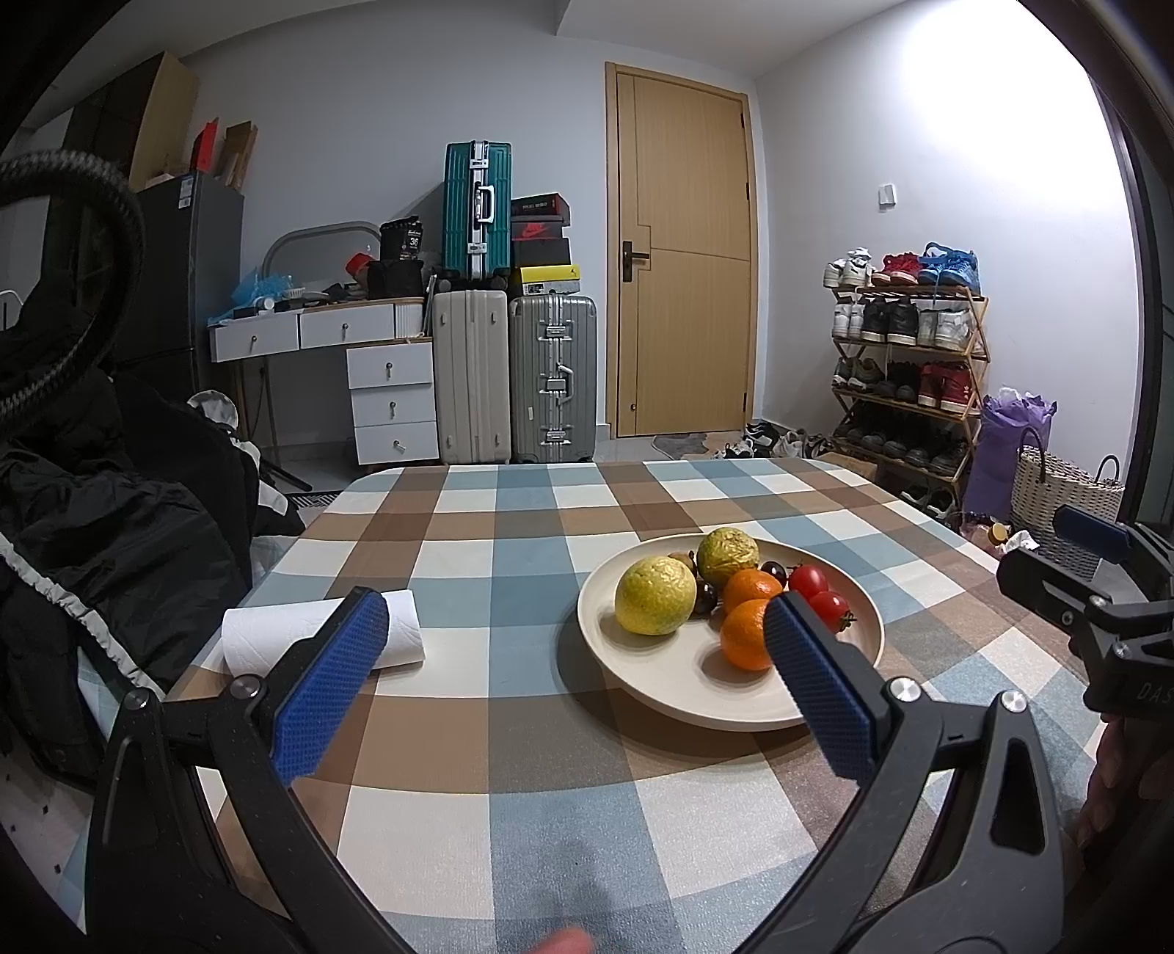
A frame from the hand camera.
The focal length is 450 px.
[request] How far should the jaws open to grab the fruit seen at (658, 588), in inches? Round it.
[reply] 2 in
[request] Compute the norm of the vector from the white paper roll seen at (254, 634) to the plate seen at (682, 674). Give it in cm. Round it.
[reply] 25 cm
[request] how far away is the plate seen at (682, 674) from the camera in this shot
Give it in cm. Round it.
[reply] 23 cm
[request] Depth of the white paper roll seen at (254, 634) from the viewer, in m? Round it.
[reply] 0.19 m
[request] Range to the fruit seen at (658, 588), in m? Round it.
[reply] 0.25 m
